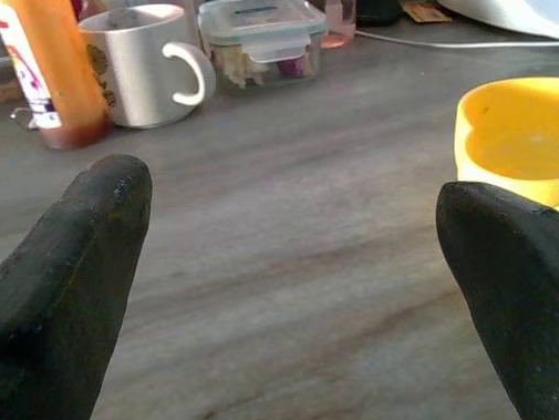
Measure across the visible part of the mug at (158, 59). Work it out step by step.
True size ≈ 8.1 cm
Opposite edges: (98, 80), (197, 46)
Size in the image = √((197 − 98)² + (80 − 46)²) = 105 px
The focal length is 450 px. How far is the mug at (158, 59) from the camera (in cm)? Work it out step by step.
Distance from the camera = focal length × true size / size in the image = 450 × 8.1 / 105 = 34.7 cm
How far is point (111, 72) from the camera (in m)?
0.341
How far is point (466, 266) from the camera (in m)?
0.090
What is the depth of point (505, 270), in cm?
7.5
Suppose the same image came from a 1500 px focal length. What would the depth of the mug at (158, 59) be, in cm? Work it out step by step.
Distance from the camera = focal length × true size / size in the image = 1500 × 8.1 / 105 = 115.7 cm
